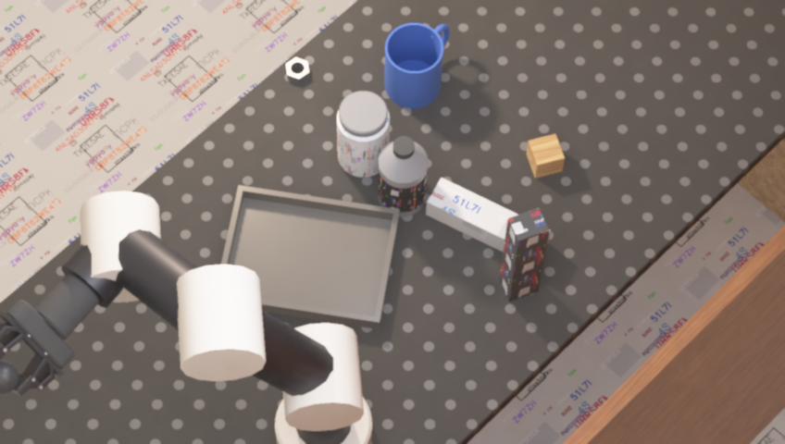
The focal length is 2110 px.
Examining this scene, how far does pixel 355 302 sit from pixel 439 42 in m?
0.401

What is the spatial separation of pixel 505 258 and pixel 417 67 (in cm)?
38.5

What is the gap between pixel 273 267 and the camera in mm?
3000

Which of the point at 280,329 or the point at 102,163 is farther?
the point at 102,163

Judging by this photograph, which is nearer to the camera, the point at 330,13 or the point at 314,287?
the point at 314,287

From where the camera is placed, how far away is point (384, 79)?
312.6 centimetres

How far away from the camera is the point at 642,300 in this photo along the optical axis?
3704 mm

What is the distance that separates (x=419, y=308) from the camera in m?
2.979

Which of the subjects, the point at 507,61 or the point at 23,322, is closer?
the point at 23,322

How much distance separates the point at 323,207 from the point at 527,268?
32.5cm

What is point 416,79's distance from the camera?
3.041m

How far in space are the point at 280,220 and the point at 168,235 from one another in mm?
161

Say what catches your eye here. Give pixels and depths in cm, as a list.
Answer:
- nut (294, 65): 313.9 cm

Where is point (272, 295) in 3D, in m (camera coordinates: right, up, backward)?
(-0.169, -0.104, -2.981)

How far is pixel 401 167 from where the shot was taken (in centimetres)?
293.4

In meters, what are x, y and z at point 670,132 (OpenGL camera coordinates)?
(0.409, 0.131, -3.107)

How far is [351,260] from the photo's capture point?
3.007 metres

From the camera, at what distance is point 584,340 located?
3669 millimetres
